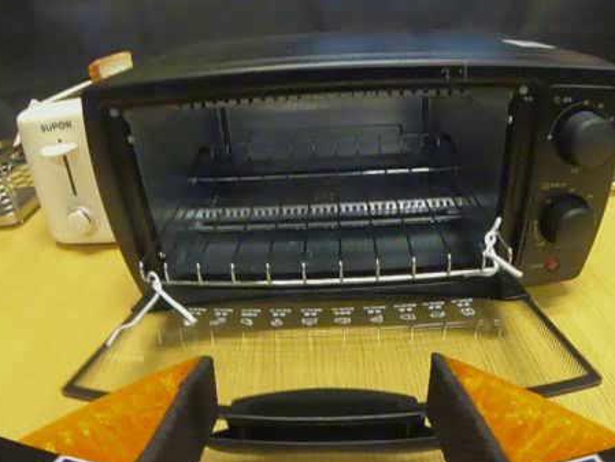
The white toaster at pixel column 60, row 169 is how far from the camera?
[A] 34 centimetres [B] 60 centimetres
A
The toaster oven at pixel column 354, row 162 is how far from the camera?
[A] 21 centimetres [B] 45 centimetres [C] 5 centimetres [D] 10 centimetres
B
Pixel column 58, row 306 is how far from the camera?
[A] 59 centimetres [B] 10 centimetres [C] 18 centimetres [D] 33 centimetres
D
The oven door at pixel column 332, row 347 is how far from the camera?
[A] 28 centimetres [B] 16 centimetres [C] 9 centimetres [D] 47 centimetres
A
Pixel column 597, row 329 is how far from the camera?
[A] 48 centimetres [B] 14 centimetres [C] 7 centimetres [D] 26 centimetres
D
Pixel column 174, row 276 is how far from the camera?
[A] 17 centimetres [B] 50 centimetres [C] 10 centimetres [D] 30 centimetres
D
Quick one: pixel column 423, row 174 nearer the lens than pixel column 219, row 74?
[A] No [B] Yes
A
